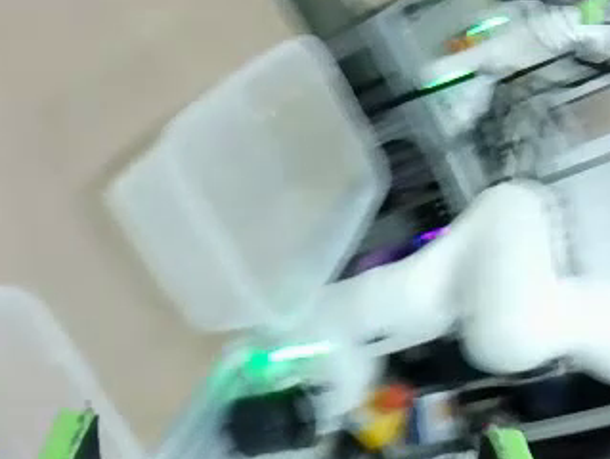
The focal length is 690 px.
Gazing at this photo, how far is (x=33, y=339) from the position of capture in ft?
1.628

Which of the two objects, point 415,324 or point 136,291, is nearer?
point 136,291

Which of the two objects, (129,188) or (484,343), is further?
(484,343)

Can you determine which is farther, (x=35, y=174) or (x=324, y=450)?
(x=324, y=450)

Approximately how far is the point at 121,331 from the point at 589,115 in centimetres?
179.6

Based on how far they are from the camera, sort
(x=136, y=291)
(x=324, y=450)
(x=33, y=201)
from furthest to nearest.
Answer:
1. (x=324, y=450)
2. (x=136, y=291)
3. (x=33, y=201)

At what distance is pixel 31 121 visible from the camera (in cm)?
55.4

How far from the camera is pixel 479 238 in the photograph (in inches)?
33.25

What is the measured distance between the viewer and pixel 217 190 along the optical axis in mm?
734

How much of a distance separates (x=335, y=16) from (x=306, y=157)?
1.107 metres

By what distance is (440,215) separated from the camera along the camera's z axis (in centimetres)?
201.3

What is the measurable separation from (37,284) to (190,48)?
0.368 m

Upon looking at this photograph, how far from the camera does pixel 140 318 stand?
59.4 cm

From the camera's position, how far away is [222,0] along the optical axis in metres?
0.860

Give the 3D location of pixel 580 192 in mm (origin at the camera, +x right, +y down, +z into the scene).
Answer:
(841, -119, 2009)

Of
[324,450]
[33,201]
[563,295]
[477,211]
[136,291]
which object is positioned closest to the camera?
[33,201]

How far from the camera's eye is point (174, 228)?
59.2 cm

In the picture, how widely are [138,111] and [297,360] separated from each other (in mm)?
414

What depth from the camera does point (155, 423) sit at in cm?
57.2

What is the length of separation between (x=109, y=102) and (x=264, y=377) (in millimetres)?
448

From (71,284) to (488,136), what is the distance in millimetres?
1635

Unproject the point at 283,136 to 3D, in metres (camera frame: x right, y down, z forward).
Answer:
(-0.026, -0.118, 0.877)

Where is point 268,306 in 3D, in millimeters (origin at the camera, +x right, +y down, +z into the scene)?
(-30, 65, 577)
